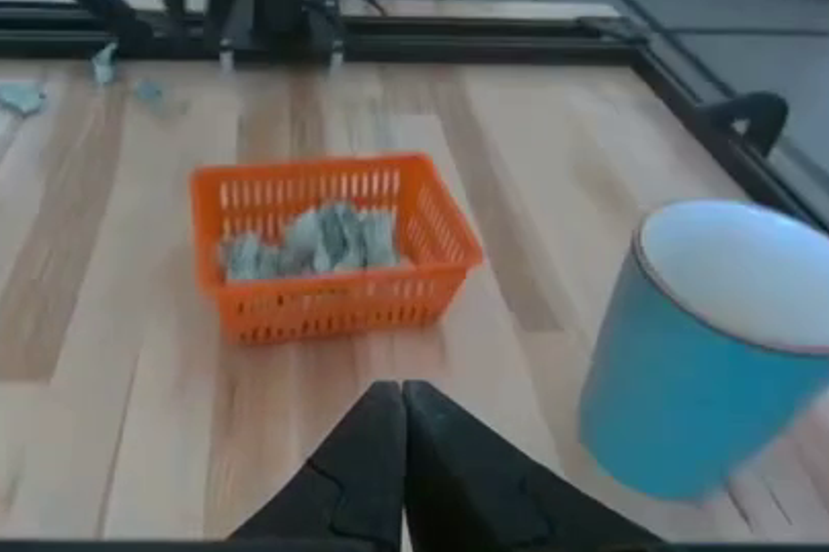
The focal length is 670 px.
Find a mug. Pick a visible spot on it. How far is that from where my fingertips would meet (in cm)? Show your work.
Where the fingertips would meet: pixel (403, 406), depth ≈ 10.9 cm
Mug: pixel (752, 319), depth ≈ 24.3 cm
Forward = object depth - fingertip depth = 24.3 - 10.9 = 13.4 cm
Right of the fingertips ≈ 14.1 cm
Down from the fingertips ≈ -0.9 cm
Distance = √(forward² + right² + down²) = √(13.4² + 14.1² + (-0.9)²) = 19.5 cm
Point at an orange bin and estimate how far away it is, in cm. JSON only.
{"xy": [249, 198], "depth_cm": 42.4}
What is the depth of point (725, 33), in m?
3.02
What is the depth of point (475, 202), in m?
0.49
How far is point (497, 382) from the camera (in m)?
0.37
